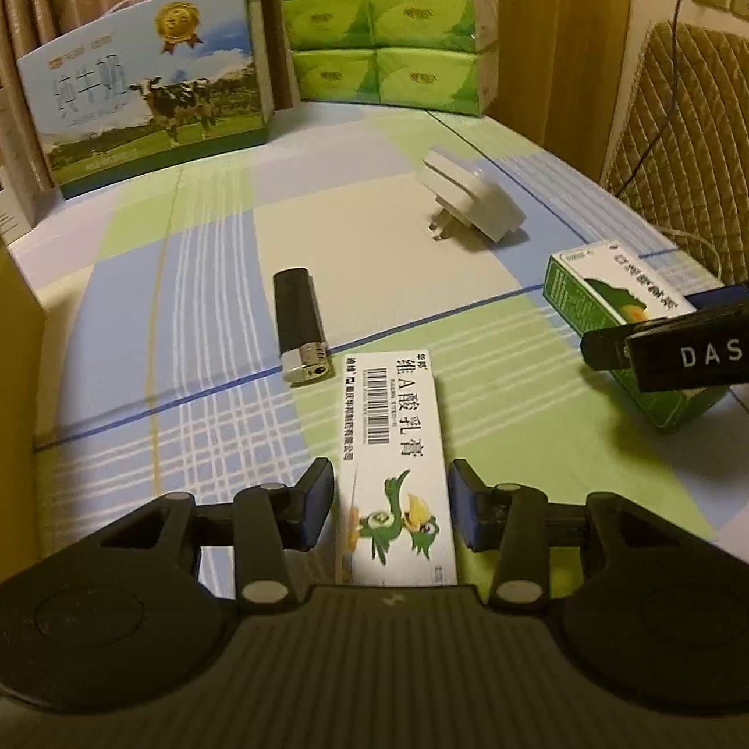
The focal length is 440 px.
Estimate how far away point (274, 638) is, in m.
0.05
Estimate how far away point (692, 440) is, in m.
0.18
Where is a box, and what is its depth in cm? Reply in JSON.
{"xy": [160, 82], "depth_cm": 33.6}
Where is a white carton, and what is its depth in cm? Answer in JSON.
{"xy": [393, 529], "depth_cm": 13.2}
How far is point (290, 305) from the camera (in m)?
0.24
